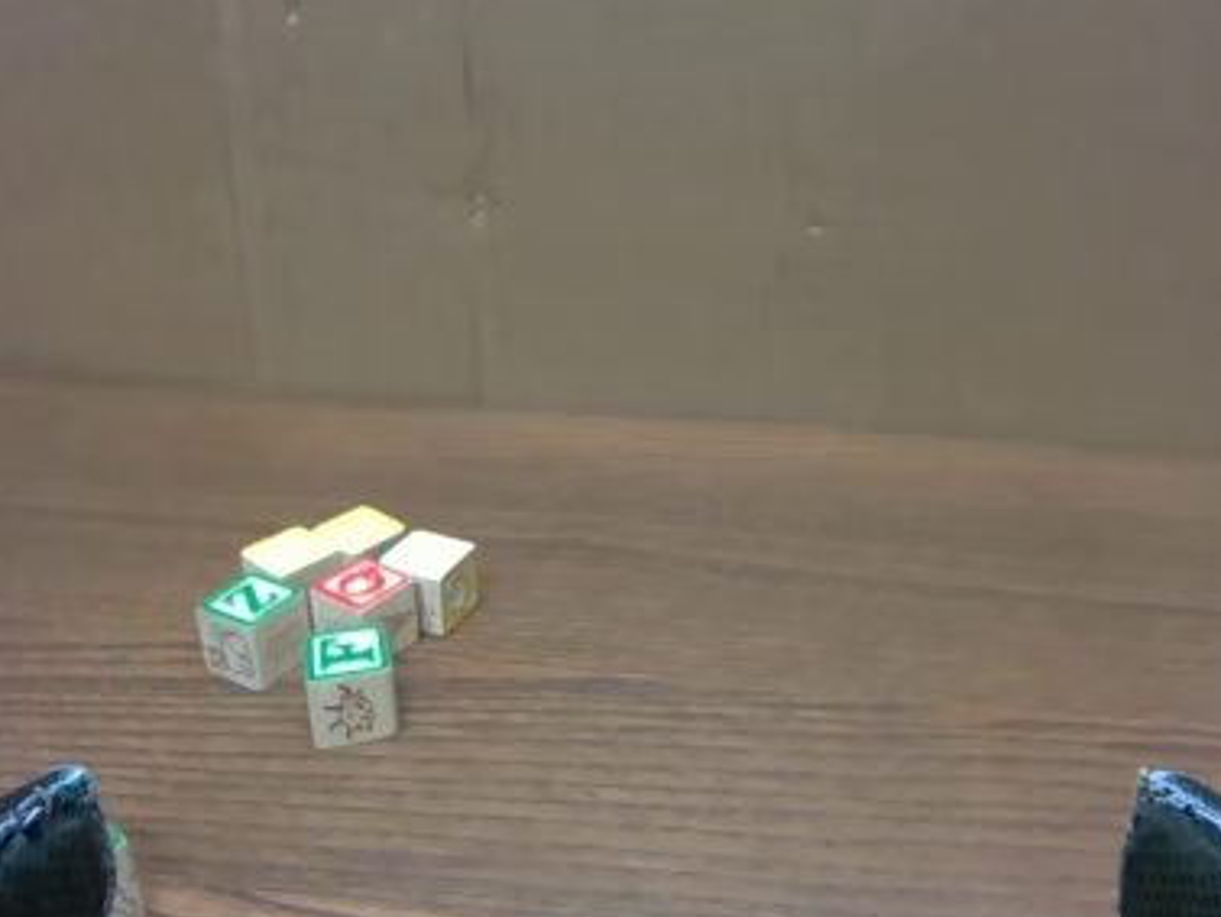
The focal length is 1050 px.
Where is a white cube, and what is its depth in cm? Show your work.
Position in the image: (254, 614)
Endpoints: (252, 575), (252, 688)
Size in pixels = 688 − 575 = 113 px
Actual size ≈ 4.4 cm
Depth = focal length × actual size ÷ size in pixels = 1050 × 4.4 ÷ 113 = 40.9 cm
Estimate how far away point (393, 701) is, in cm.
37.6
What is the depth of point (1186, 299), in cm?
57.8
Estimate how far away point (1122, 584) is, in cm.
48.0
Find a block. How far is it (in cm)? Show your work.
Position in the image: (429, 555)
Endpoints: (416, 532), (465, 617)
Size in pixels = √((465 − 416)² + (617 − 532)²) = 98 px
Actual size ≈ 4.1 cm
Depth = focal length × actual size ÷ size in pixels = 1050 × 4.1 ÷ 98 = 43.9 cm
